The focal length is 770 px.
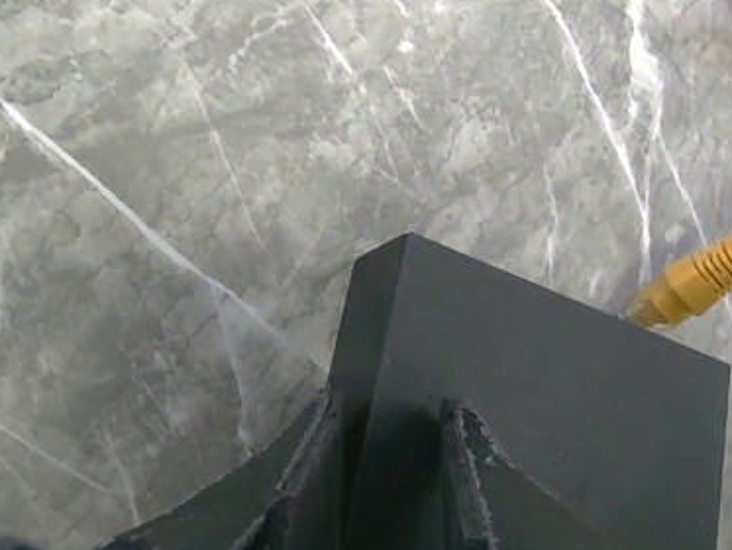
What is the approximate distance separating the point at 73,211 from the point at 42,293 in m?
0.017

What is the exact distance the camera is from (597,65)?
227mm

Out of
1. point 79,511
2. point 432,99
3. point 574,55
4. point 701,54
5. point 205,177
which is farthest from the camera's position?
point 701,54

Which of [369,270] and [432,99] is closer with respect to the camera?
[369,270]

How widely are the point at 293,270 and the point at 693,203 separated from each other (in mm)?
136

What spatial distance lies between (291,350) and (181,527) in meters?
0.083

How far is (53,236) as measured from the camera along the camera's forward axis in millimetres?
150

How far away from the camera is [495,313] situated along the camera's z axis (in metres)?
0.159

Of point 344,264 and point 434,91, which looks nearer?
point 344,264

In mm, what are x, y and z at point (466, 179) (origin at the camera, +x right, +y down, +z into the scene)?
(26, -24, 197)

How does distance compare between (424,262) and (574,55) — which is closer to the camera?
(424,262)

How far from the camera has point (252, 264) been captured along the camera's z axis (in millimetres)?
167

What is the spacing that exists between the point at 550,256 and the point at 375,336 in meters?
0.072

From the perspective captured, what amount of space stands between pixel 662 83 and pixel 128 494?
19.5cm

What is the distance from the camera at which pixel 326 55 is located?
0.186 meters

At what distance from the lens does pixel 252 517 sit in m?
0.086

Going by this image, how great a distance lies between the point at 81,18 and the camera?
0.162m

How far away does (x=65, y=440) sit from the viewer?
0.143 meters

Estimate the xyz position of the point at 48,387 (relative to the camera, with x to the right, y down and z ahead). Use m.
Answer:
(-0.058, 0.021, 0.144)

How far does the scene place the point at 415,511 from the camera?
5.56 inches

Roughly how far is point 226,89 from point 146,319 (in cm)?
5.4

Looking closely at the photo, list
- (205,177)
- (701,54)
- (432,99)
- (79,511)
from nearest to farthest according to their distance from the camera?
(79,511) → (205,177) → (432,99) → (701,54)

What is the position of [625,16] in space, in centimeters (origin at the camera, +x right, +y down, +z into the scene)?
(8.1, -8.0, 23.7)
